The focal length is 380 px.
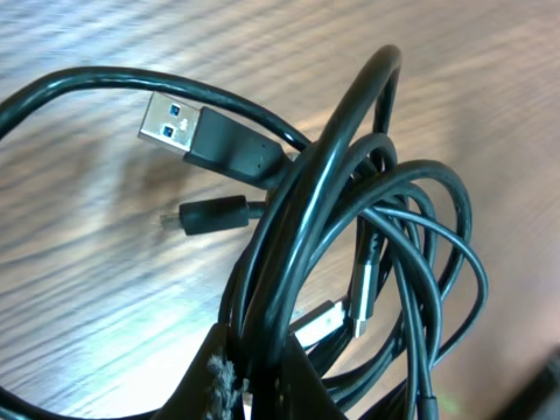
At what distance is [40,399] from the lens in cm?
17.5

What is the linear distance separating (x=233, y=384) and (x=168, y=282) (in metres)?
0.128

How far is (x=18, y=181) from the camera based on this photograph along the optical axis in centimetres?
15.6

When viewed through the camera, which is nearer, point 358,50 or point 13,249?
point 13,249

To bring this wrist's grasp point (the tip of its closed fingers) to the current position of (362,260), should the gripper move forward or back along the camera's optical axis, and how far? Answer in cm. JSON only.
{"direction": "forward", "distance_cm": 3.2}

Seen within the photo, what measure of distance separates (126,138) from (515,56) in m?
0.318

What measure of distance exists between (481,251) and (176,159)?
285 millimetres

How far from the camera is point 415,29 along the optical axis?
0.260m

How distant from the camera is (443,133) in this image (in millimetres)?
292

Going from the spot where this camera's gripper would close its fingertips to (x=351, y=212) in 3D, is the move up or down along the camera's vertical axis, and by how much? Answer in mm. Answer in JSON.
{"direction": "up", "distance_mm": 33}

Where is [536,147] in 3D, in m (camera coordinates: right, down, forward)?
(0.238, -0.058, 0.362)

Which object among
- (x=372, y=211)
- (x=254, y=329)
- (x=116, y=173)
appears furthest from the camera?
(x=116, y=173)

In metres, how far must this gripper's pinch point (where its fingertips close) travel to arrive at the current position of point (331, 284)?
0.171

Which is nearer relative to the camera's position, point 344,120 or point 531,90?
point 344,120

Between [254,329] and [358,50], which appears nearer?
[254,329]

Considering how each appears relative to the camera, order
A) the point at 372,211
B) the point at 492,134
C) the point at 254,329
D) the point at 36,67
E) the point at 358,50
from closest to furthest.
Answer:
the point at 254,329, the point at 372,211, the point at 36,67, the point at 358,50, the point at 492,134

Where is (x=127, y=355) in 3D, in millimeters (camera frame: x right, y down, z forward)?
(-80, 76, 194)

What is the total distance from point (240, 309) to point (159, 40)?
5.77 inches

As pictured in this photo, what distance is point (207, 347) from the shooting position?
7.8cm

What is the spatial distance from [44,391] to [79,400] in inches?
0.70

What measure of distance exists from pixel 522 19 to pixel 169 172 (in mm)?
316

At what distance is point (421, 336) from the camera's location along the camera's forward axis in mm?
135

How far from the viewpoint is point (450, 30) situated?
277mm

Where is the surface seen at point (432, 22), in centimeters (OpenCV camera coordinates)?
(10.5, -13.0, 26.6)

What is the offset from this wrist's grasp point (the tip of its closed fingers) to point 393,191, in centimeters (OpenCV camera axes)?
(3.9, -3.9, 1.6)

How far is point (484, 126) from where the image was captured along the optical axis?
316 mm

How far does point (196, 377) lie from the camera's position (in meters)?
0.065
